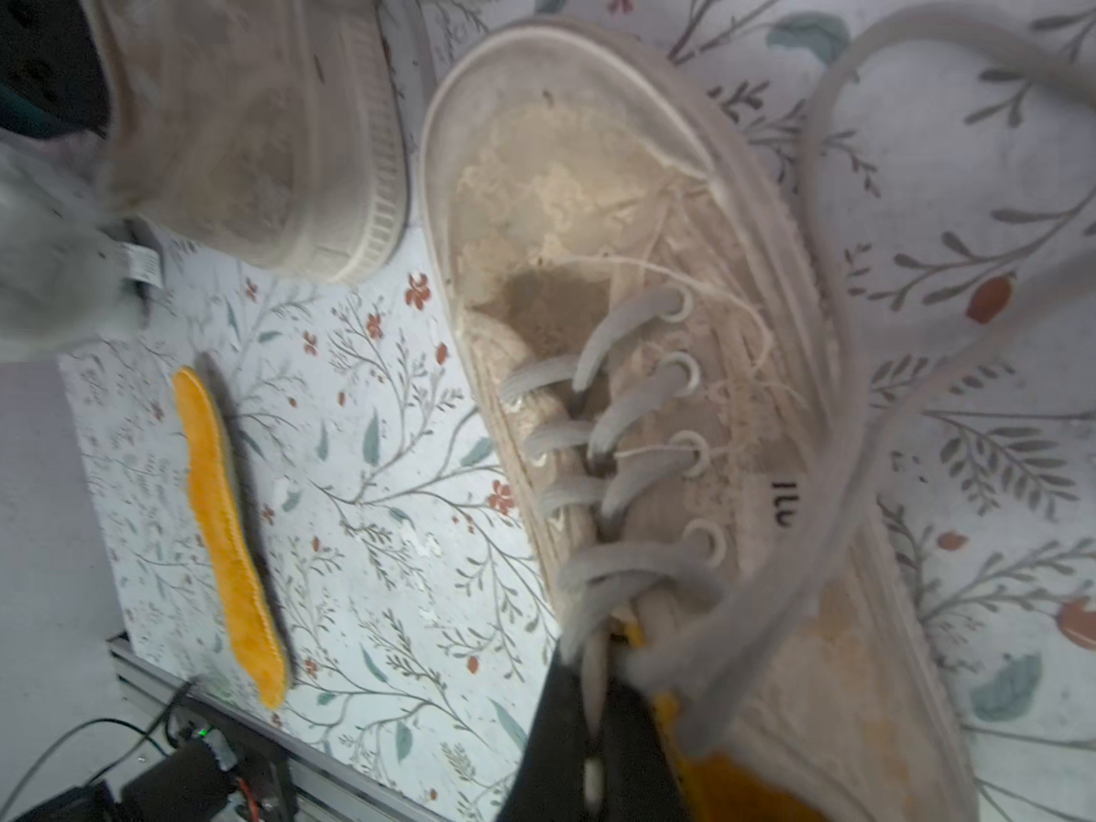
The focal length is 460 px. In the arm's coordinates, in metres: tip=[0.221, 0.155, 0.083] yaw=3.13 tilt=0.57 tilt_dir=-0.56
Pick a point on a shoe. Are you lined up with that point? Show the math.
Shoe: pixel (253, 141)
Going straight down, the gripper lands at: (702, 522)
Error right in the picture ≈ -0.145 m
Error up in the picture ≈ 0.121 m
Picture right, in the arm's axes = (cos(yaw), sin(yaw)) = (cos(3.13), sin(3.13)) = (-1.000, 0.012)
Picture up, in the arm's axes = (-sin(yaw), cos(yaw)) = (-0.012, -1.000)
Move = error right × picture right + error up × picture up = -0.145 × (-1.000, 0.012) + 0.121 × (-0.012, -1.000) = (0.144, -0.123) m
New position = tip + move = (0.221, 0.155) + (0.144, -0.123) = (0.365, 0.032) m
Length of the move = √(0.144² + (-0.123)²) = 0.189 m
Lined up (within 0.02 m)? 0.189 ≥ 0.02, so no
